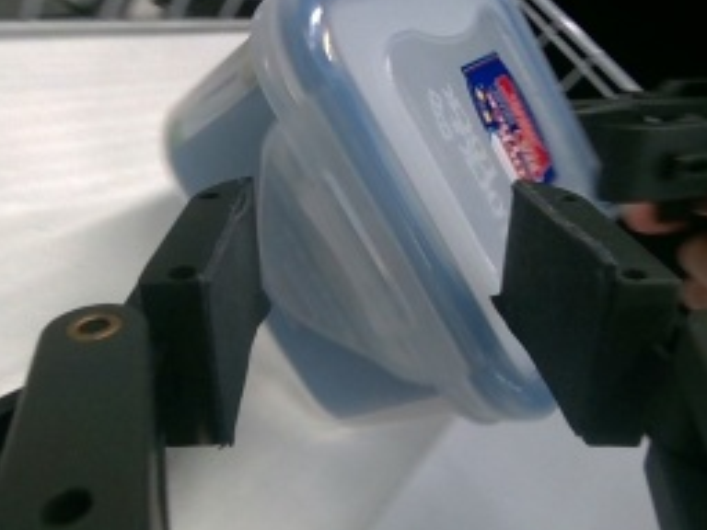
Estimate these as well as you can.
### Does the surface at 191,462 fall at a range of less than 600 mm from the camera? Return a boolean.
True

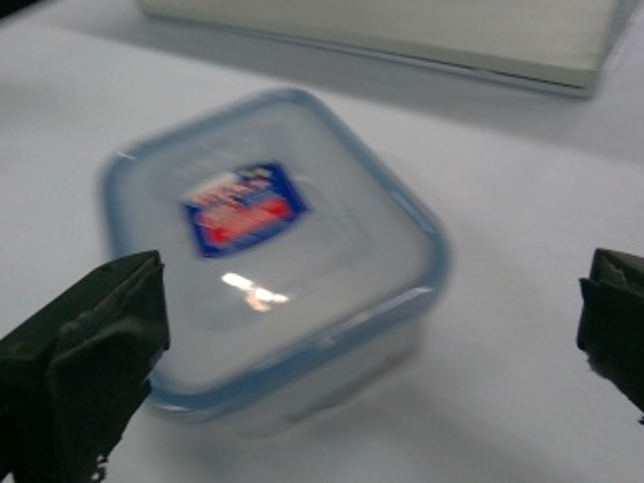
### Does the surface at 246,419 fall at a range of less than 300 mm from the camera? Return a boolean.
True

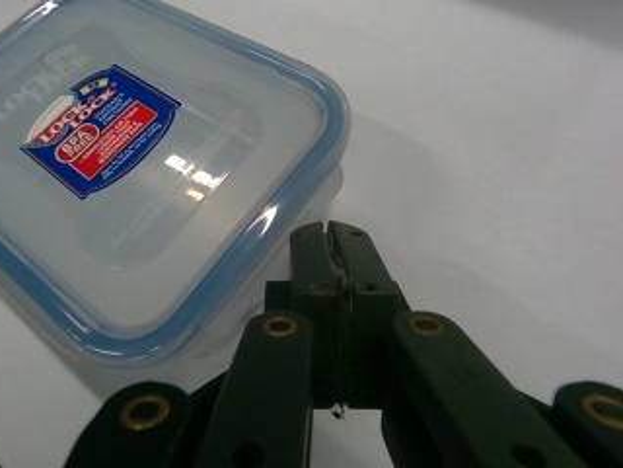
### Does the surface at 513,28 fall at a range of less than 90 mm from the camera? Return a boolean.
False

